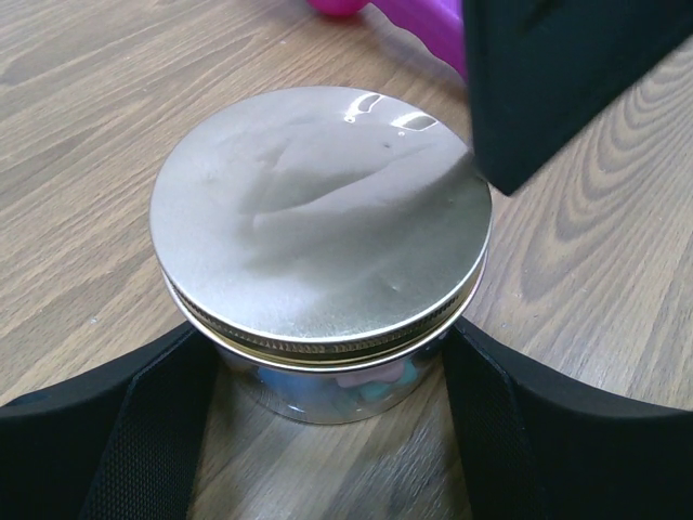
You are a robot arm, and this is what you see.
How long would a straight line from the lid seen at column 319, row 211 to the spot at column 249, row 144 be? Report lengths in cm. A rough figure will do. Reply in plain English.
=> Approximately 3 cm.
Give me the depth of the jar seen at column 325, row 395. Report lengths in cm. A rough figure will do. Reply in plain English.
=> Maybe 11 cm.
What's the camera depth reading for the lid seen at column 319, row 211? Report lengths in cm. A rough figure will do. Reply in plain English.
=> 10 cm or so.
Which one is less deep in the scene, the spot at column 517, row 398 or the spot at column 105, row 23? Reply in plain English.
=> The spot at column 517, row 398 is the nearer one.
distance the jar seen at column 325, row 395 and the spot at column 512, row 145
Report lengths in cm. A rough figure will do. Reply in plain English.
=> My estimate is 7 cm.
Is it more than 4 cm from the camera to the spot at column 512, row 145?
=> yes
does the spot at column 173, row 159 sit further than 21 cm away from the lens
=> no
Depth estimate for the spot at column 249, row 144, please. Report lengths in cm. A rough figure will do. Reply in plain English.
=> Close to 11 cm.
